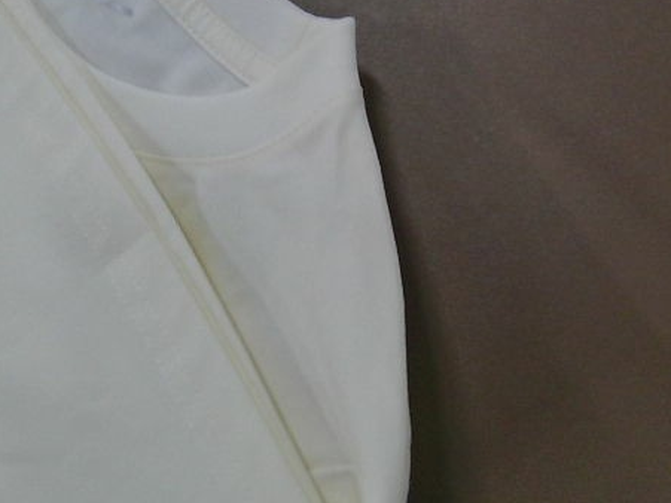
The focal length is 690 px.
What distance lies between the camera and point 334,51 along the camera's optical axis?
8.49 inches

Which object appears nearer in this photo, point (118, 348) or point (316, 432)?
point (316, 432)

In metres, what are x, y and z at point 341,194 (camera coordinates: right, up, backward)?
(0.002, 0.018, -0.217)

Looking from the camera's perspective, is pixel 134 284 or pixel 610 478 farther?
pixel 134 284

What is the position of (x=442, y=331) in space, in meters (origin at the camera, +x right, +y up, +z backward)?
(0.032, -0.024, -0.205)

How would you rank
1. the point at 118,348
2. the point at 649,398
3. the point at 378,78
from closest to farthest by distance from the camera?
the point at 649,398, the point at 378,78, the point at 118,348

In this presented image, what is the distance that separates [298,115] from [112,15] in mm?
75

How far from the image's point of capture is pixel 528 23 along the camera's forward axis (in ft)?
0.671

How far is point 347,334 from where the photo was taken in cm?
20.5

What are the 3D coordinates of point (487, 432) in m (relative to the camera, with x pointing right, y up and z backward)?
(0.044, -0.053, -0.200)

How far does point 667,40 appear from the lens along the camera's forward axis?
0.642ft

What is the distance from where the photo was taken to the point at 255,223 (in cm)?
22.4

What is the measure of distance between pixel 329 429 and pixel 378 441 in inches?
0.77

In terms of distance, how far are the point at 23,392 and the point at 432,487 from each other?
0.465ft

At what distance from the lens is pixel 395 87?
212 mm

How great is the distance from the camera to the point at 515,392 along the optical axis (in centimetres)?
19.9

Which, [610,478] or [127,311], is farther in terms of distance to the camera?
[127,311]

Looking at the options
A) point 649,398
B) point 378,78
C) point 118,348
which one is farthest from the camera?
point 118,348

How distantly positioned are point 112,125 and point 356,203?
0.302 ft

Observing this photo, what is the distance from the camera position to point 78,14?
0.239m

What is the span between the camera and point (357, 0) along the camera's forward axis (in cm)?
21.7

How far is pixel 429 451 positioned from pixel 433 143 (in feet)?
0.302

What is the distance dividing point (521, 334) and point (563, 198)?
41mm
